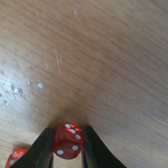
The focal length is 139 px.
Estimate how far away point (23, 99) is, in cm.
8.8
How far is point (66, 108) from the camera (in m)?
0.089
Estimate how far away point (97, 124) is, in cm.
9.3
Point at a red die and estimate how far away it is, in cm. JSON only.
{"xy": [68, 141], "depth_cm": 8.3}
